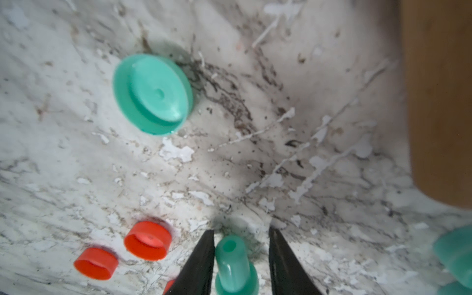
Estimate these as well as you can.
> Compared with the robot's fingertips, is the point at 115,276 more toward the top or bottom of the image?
The point at 115,276 is nearer the bottom of the image than the robot's fingertips.
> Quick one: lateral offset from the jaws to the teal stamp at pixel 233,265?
0.2 centimetres left, more or less.
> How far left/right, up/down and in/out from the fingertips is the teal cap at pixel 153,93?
Shift 3.3 centimetres left, 7.7 centimetres up and 0.2 centimetres forward.
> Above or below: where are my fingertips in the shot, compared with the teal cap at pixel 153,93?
The fingertips appear below the teal cap at pixel 153,93 in the shot.
